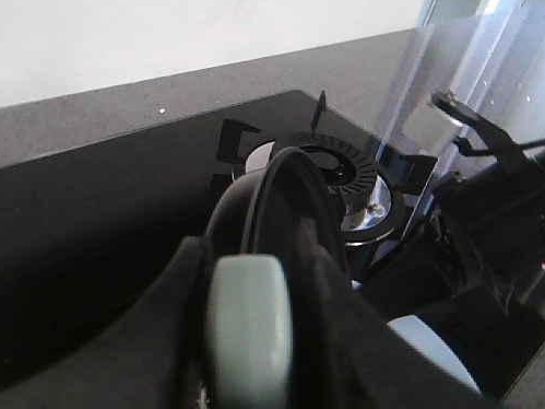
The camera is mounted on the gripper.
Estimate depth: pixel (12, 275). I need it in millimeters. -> 395 millimeters
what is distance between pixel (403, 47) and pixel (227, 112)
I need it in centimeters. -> 48.9 centimeters
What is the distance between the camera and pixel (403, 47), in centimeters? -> 100.5 centimeters
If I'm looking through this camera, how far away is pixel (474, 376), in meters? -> 0.419 meters
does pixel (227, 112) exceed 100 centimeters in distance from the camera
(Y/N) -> N
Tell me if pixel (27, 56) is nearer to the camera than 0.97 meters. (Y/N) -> Y
